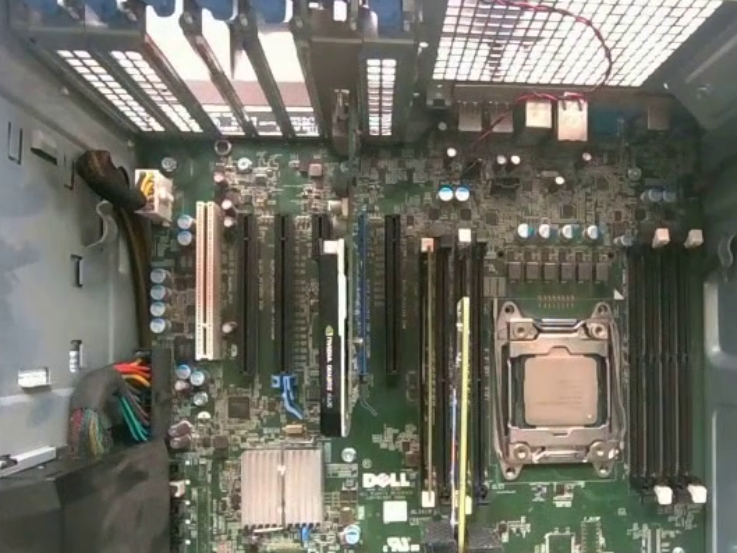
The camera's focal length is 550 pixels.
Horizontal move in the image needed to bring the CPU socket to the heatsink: left.
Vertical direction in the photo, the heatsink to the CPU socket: up.
